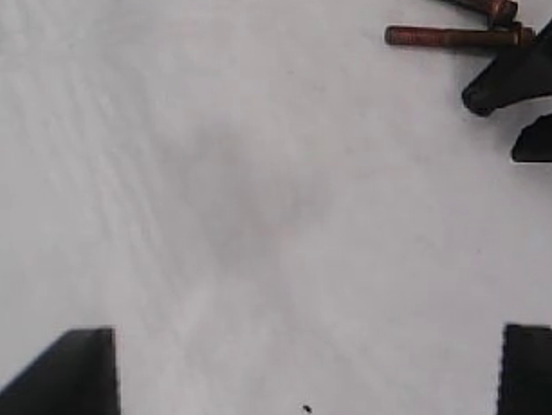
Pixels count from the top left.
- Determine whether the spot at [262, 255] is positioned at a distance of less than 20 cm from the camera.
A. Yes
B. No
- B
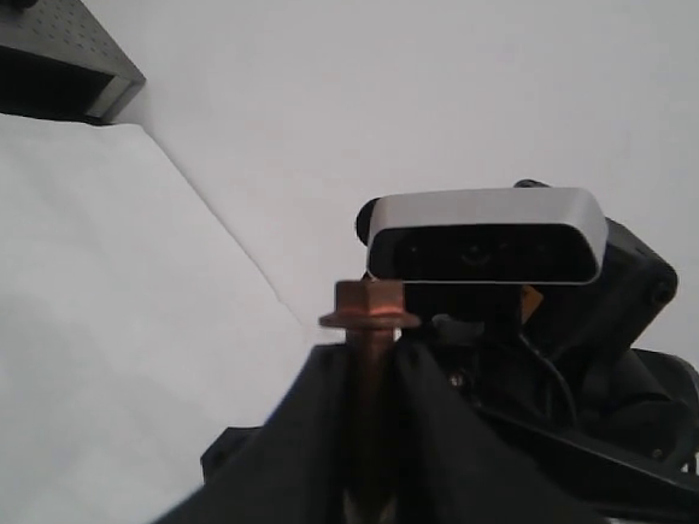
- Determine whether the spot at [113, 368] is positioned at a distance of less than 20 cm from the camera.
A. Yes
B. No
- B
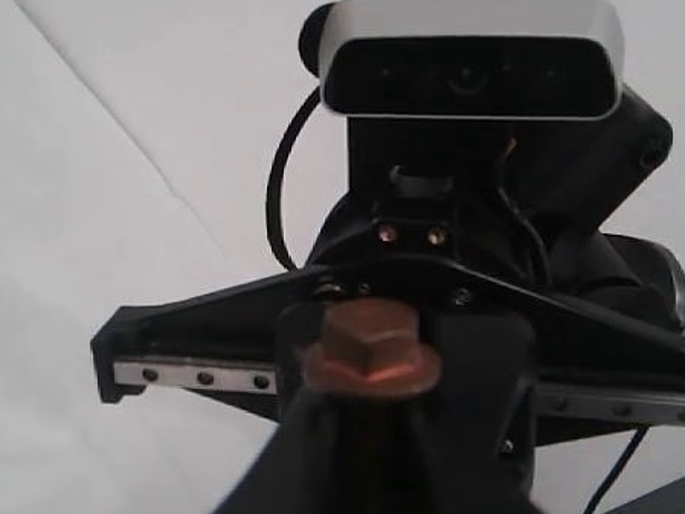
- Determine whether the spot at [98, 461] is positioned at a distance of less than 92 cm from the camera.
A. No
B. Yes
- B
